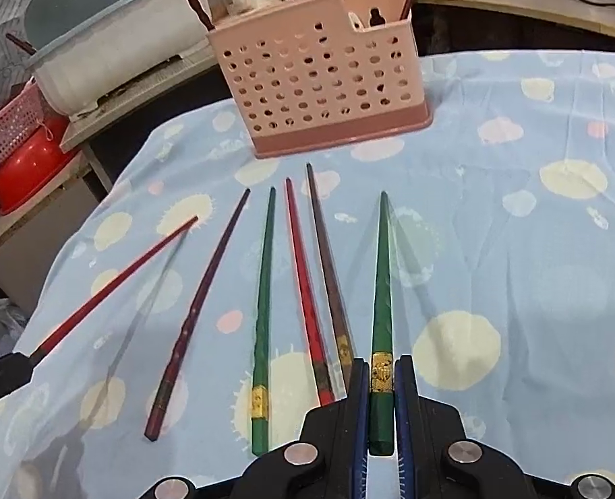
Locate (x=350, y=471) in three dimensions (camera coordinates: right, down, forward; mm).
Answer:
(7, 41, 69)

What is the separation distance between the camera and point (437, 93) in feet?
1.331

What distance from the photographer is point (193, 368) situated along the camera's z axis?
255mm

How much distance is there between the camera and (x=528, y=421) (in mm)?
158

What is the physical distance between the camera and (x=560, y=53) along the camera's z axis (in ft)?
1.214

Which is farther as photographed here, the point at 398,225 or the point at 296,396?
the point at 398,225

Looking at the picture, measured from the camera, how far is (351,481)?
67 millimetres

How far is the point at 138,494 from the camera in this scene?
19.7 centimetres

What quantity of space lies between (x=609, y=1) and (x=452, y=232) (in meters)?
0.702

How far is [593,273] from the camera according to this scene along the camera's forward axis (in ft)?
0.647

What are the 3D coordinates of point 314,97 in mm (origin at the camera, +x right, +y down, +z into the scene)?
(3, -141, 375)

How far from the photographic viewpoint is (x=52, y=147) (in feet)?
2.630

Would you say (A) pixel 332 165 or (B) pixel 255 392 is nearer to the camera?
(B) pixel 255 392

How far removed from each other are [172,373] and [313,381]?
0.099 metres

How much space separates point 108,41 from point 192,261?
2.035 ft

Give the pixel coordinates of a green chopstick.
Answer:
(382,282)

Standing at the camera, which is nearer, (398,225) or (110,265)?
(398,225)
